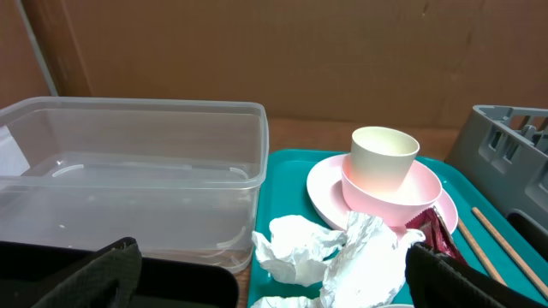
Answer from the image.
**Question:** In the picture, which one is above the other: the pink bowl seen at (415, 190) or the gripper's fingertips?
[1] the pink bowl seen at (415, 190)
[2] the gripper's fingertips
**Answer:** 1

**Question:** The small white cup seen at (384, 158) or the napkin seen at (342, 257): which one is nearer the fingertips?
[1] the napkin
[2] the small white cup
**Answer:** 1

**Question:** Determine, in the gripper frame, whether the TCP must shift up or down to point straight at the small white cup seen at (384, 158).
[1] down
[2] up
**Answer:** 1

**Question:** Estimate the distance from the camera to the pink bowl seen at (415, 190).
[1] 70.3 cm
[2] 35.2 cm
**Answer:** 2

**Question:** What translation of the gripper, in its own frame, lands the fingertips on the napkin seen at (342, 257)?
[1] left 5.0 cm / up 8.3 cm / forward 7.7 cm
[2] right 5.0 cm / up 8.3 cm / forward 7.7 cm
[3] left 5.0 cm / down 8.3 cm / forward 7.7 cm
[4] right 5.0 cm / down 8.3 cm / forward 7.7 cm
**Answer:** 4

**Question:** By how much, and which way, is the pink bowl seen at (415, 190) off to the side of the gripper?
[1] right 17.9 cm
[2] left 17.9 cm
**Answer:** 1

